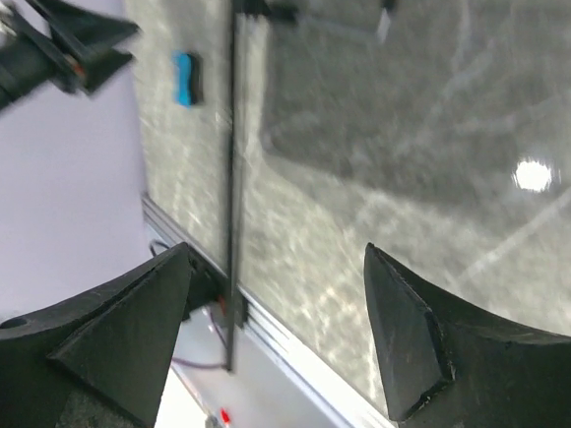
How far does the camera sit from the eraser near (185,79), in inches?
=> About 20 inches
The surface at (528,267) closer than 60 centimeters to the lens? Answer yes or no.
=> Yes
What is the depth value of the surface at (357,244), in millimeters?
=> About 402 millimeters
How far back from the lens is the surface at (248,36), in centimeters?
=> About 43 centimeters
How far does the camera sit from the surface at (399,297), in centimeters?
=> About 10 centimeters
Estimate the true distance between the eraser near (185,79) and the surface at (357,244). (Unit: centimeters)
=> About 32 centimeters
